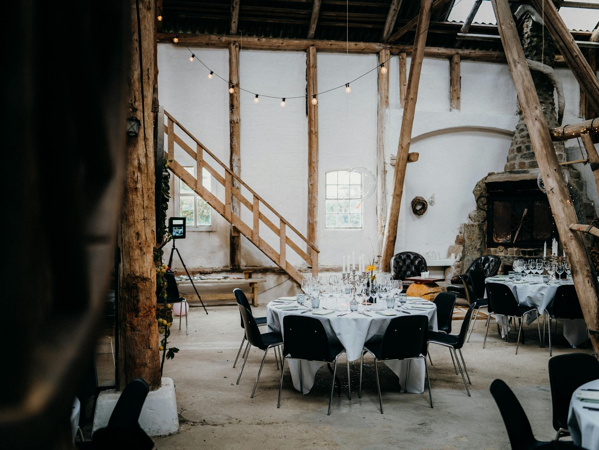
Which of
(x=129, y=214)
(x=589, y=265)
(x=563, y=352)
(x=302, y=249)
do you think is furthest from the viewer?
(x=302, y=249)

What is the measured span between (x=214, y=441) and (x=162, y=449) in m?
0.37

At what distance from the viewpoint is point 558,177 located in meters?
5.12

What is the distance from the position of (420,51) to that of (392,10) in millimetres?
2231

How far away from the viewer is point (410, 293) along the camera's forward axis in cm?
906

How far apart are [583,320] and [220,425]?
463 cm

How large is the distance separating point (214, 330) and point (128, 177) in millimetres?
4304

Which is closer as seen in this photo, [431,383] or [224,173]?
[431,383]

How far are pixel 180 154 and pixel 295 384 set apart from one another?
628 centimetres

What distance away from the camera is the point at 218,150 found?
10118 mm

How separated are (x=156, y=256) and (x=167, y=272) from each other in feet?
11.3

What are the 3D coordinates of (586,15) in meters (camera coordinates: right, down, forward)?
(6.23, -4.53, 10.82)

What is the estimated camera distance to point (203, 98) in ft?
33.2

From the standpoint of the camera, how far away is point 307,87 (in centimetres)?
1039

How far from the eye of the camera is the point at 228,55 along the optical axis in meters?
10.3

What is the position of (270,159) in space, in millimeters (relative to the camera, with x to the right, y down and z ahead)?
(-585, -1341, 10302)

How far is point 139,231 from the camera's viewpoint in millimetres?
3714

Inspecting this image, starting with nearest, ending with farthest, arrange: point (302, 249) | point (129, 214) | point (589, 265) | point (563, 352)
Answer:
point (129, 214)
point (589, 265)
point (563, 352)
point (302, 249)

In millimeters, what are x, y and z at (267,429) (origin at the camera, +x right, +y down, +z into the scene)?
(-251, 1584, 3931)

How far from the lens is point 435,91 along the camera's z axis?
35.7 ft

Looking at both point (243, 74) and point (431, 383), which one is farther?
point (243, 74)

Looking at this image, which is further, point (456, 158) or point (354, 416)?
point (456, 158)

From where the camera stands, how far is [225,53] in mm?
10264
